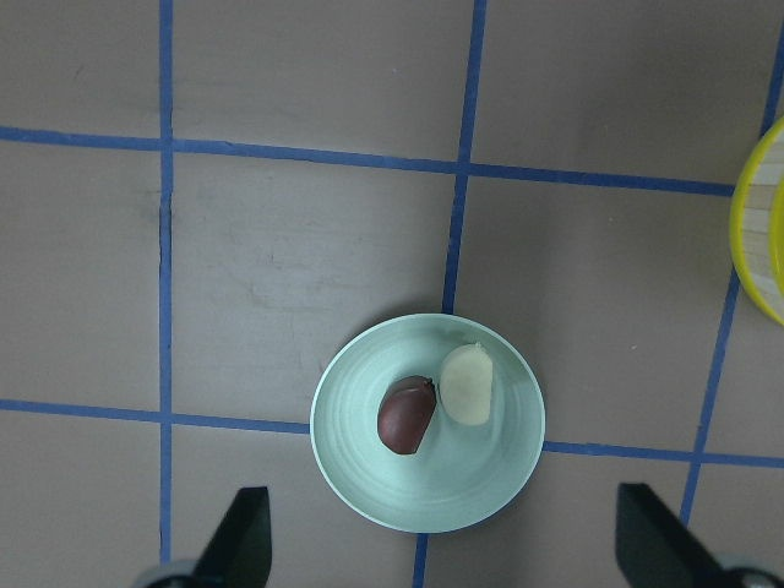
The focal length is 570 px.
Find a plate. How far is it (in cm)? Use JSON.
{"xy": [467, 471], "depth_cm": 52.3}
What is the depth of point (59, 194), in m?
0.47
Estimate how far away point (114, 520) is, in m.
0.56
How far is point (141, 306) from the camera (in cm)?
49.8
